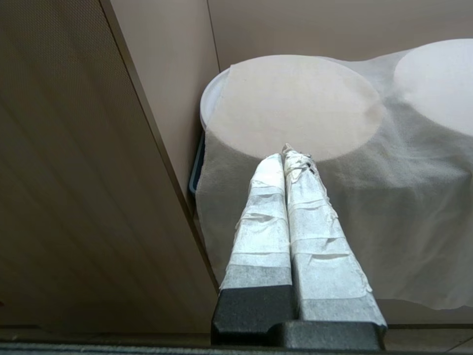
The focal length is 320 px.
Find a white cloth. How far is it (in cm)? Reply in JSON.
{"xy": [384, 197], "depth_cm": 36.0}
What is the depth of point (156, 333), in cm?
68.1
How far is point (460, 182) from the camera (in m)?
0.355
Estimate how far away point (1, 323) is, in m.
0.708
